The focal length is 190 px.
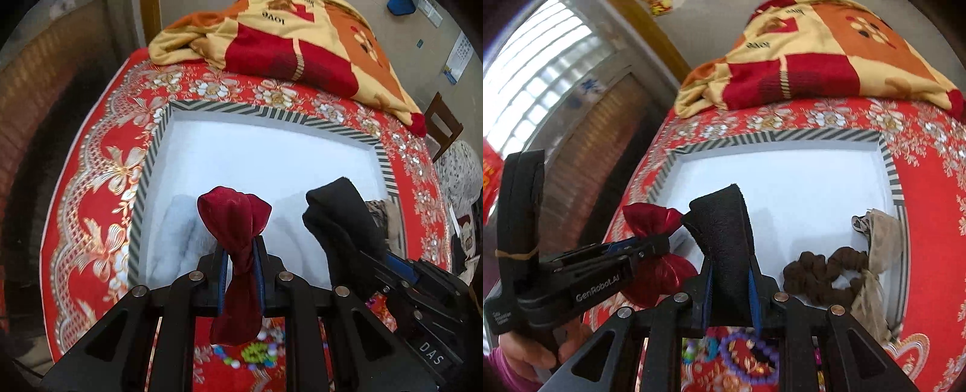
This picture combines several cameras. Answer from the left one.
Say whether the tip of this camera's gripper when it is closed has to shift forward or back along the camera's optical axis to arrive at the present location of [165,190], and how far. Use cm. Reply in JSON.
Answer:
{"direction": "forward", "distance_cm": 6.4}

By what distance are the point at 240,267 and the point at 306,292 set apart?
0.049 metres

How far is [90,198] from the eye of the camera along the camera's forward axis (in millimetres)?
180

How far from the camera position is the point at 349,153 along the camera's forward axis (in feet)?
0.833

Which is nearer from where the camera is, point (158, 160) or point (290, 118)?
point (158, 160)

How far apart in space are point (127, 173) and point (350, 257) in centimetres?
24.5

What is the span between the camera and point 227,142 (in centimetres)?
22.7

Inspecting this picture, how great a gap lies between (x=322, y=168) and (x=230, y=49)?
0.854ft

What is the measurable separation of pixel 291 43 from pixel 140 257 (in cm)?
43.9

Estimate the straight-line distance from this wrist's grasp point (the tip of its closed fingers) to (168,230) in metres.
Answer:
0.061

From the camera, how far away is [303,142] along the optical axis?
0.245m

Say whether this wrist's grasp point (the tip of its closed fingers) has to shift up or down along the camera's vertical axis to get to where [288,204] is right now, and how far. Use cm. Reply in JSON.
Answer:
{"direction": "up", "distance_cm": 2.7}

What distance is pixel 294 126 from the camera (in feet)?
0.787

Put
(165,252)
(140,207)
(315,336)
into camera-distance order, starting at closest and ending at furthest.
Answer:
(315,336)
(165,252)
(140,207)

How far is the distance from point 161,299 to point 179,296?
11 mm

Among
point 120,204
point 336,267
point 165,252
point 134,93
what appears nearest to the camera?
point 336,267

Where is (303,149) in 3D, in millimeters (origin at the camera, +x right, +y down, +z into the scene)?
(87, -66, 240)

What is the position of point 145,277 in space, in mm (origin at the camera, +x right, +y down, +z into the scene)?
(-92, 79, 155)

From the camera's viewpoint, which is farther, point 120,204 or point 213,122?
point 213,122

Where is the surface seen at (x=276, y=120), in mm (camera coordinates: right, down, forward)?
(50, -104, 232)

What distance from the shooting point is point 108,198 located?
0.185 meters

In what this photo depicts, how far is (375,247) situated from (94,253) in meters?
0.273

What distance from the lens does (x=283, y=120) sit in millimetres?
232

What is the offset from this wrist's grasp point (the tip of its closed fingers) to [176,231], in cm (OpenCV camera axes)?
(-5.1, -0.7, 1.6)

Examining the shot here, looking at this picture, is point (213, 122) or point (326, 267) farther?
point (213, 122)

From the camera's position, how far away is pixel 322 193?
0.123 metres

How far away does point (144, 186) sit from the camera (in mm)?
167
